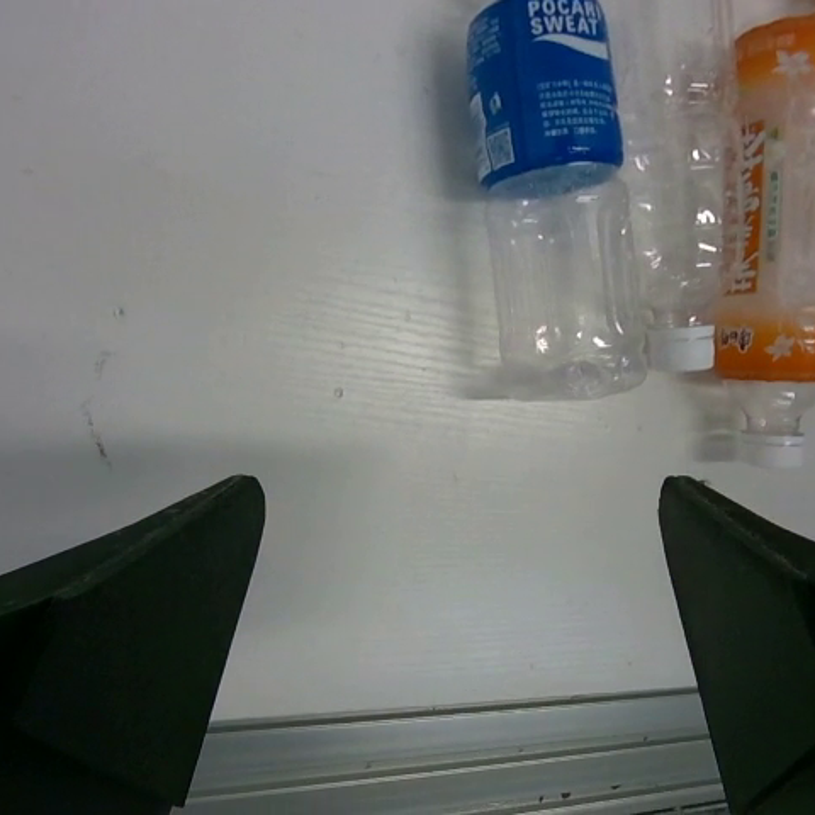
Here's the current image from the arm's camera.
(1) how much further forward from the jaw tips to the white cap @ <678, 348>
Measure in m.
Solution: 0.138 meters ahead.
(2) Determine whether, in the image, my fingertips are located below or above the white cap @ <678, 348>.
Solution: The fingertips appear below the white cap @ <678, 348> in the image.
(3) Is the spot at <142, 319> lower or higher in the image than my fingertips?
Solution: In the image, the spot at <142, 319> appears higher than the fingertips.
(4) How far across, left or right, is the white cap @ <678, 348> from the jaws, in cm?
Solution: Around 9.6 centimeters right.
